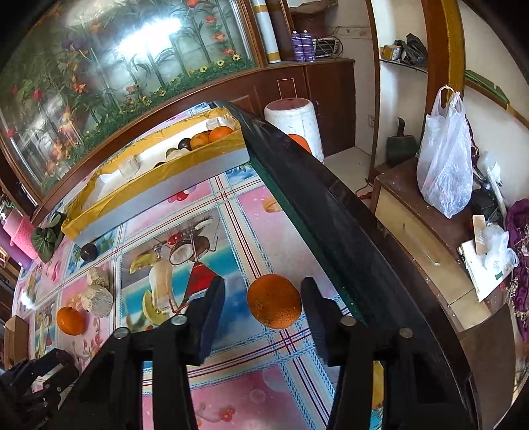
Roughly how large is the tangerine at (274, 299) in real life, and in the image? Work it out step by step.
True size ≈ 2.7 cm
Edge pixels: (256, 319), (291, 283)
Size in the image = √((291 − 256)² + (319 − 283)²) = 50 px
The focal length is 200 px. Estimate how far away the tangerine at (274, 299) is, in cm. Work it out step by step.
Depth = focal length × true size ÷ size in the image = 200 × 2.7 ÷ 50 = 10.8 cm
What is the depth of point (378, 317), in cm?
9.9
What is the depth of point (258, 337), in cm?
11.3
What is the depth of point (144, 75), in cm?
78.0
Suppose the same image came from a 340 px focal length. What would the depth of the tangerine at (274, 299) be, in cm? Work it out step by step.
Depth = focal length × true size ÷ size in the image = 340 × 2.7 ÷ 50 = 18.4 cm
